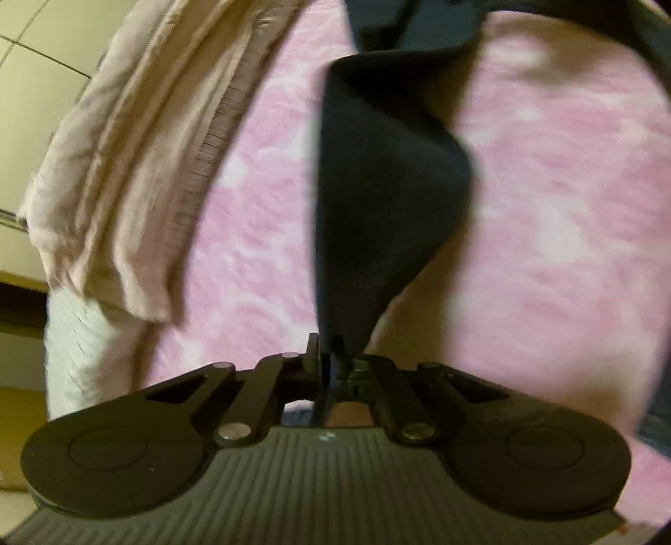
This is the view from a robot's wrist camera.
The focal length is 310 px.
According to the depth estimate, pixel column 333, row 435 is 0.064 m from the camera.
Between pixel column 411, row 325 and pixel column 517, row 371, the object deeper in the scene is pixel column 411, row 325.
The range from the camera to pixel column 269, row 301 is 0.338 m.
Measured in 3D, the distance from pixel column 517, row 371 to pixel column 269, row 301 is 0.253 m.
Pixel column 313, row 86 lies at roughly 0.380 m from the camera.
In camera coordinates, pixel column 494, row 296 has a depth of 0.221 m.
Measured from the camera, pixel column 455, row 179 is 0.233 m away.
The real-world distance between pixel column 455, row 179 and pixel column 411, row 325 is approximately 0.126 m.
